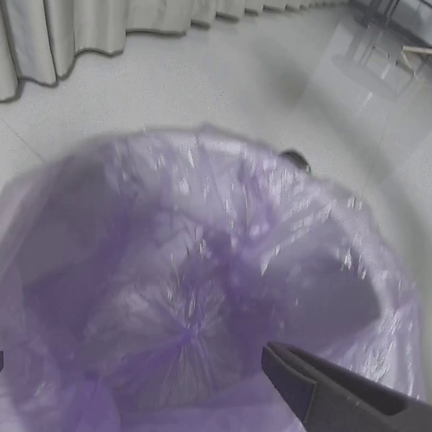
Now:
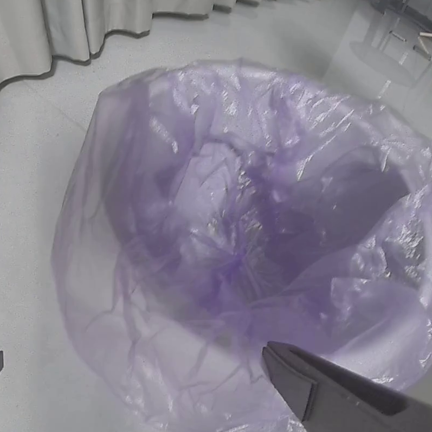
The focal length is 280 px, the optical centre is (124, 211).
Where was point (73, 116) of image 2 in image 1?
[35, 146]
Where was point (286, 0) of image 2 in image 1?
[268, 14]
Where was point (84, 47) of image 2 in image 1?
[50, 70]
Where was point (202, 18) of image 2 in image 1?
[179, 35]
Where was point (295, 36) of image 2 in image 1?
[275, 54]
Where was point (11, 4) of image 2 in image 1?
out of view
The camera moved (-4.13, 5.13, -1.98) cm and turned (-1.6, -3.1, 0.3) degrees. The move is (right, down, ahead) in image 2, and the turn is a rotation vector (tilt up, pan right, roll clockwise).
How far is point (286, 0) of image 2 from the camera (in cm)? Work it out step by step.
Match in image 1: (268, 14)
Lens distortion: too large to triangulate
Estimated depth ≈ 106.1 cm
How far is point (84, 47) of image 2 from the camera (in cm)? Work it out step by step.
Match in image 1: (50, 70)
Lens distortion: too large to triangulate
Estimated depth ≈ 58.4 cm
